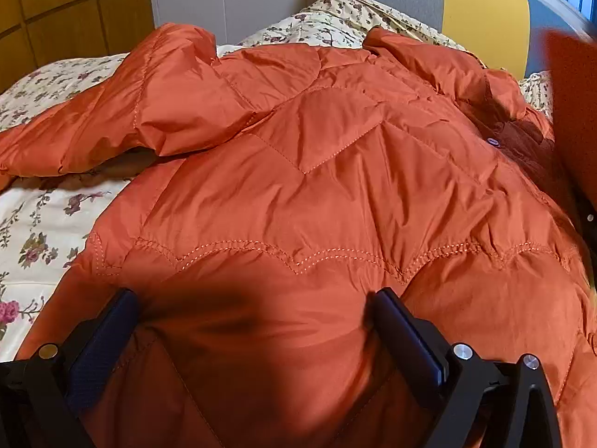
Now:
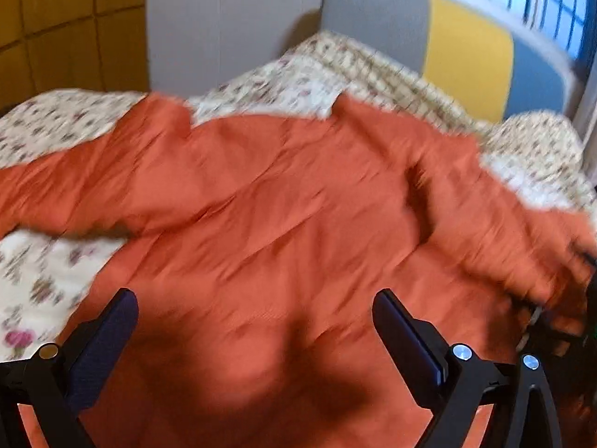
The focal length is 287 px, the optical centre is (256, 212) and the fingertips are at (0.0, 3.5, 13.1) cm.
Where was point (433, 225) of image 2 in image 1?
[508, 143]
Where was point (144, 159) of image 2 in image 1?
[158, 70]
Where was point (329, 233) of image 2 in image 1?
[401, 145]
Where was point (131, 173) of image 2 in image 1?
[141, 85]
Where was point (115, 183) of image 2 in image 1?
[122, 98]
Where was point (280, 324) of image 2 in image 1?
[366, 257]
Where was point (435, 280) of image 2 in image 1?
[530, 196]
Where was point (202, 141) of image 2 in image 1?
[229, 63]
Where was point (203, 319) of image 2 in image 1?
[259, 259]
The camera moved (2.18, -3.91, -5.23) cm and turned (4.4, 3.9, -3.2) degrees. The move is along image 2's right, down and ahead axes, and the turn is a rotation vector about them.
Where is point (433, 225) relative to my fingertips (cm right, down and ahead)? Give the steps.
Match in image 1: (508, 143)
Lens distortion: too large to triangulate
Depth by eye ≈ 21.8 cm
Right of the camera ≈ 15.6 cm
Down from the camera ≈ 1.1 cm
From the fingertips = (right, down, depth) - fingertips = (15.6, 1.1, 21.8) - (0.0, 3.5, 13.1) = (15.6, -2.4, 8.7) cm
Between the fingers? no
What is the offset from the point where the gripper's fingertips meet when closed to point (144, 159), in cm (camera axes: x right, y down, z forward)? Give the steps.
Match in image 1: (158, 70)
Lens distortion: too large to triangulate
Depth by eye ≈ 21.0 cm
Right of the camera ≈ -8.8 cm
Down from the camera ≈ -4.2 cm
From the fingertips = (right, down, depth) - fingertips = (-8.8, -4.2, 21.0) - (0.0, 3.5, 13.1) = (-8.8, -7.7, 7.9) cm
Between the fingers? no
